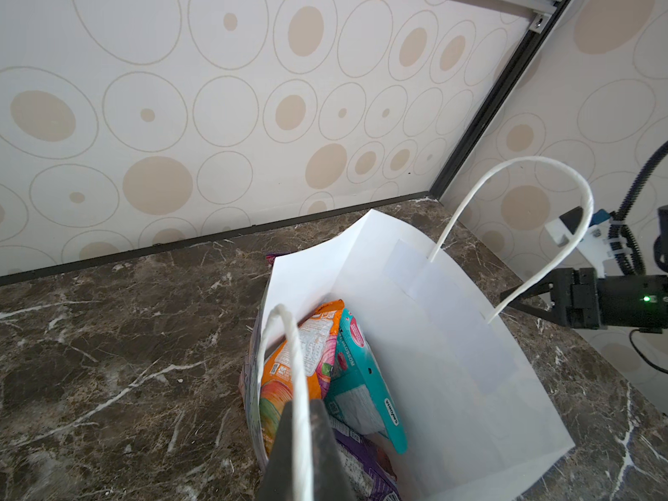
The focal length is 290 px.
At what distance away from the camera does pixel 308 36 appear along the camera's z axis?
1.374 feet

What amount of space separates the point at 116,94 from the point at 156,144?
76 mm

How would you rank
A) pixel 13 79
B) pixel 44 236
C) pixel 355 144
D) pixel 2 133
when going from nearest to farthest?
pixel 13 79
pixel 2 133
pixel 44 236
pixel 355 144

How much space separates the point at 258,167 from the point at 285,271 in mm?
379

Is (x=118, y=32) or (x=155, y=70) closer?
(x=118, y=32)

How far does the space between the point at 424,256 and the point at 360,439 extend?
0.640 ft

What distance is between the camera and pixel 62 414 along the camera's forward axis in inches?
11.73

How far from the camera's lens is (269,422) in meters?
0.27

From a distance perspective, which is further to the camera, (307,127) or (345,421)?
(307,127)

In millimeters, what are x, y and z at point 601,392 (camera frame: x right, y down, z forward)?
(485, 243, 577)

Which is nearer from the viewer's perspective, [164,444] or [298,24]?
[164,444]

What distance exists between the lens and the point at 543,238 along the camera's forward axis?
0.75 meters

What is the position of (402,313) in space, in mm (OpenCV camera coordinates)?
(66, 59, 292)

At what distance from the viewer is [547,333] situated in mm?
635

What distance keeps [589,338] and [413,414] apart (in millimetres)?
640

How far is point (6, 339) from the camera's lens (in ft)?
1.06

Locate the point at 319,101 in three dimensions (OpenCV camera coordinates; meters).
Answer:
(-0.027, -0.247, 0.506)

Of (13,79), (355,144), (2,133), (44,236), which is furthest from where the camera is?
(355,144)

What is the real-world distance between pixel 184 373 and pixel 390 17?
0.59 m

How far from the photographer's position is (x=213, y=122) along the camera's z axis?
0.42 meters

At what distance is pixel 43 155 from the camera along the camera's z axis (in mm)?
325

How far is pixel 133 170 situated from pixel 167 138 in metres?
0.07

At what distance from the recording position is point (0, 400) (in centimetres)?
28.6
